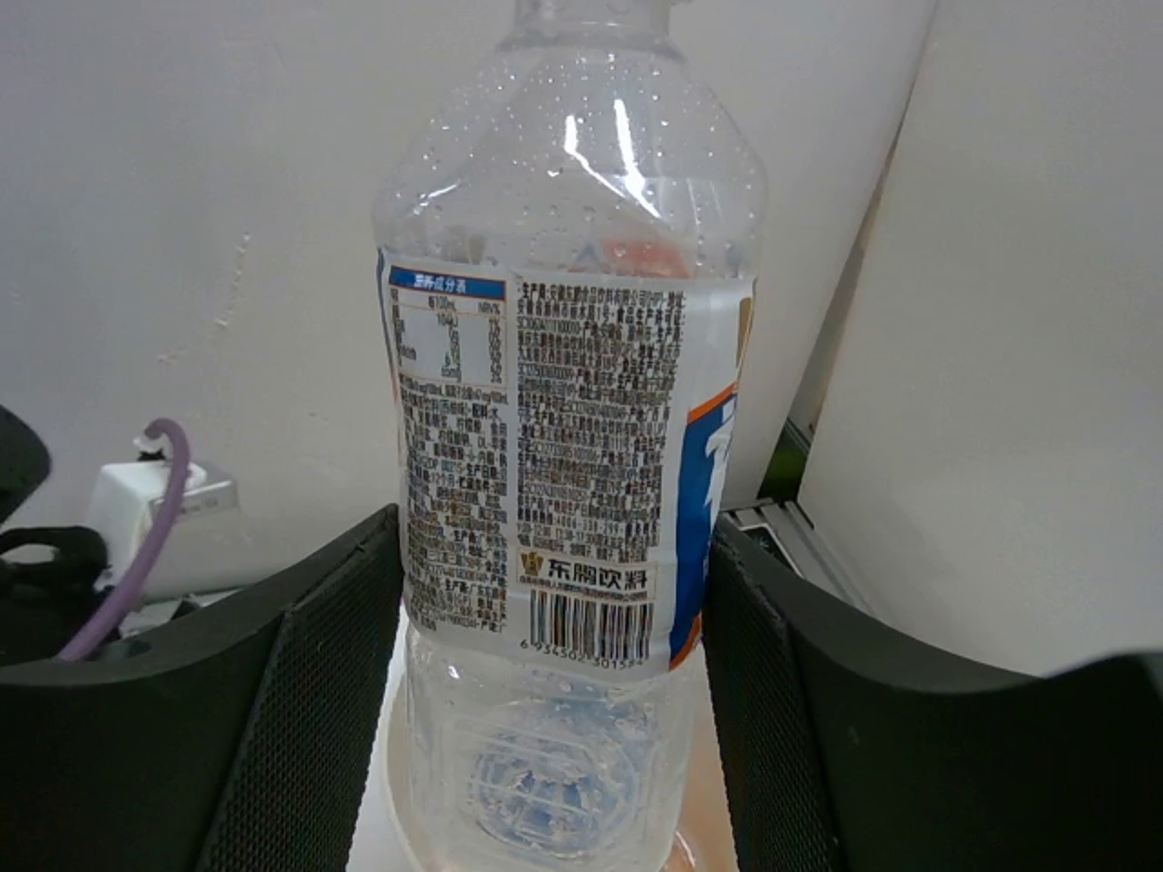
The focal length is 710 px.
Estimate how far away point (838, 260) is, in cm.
62.6
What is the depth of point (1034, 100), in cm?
42.6
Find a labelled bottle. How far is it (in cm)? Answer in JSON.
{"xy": [571, 217], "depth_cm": 10.5}
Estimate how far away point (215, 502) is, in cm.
35.2
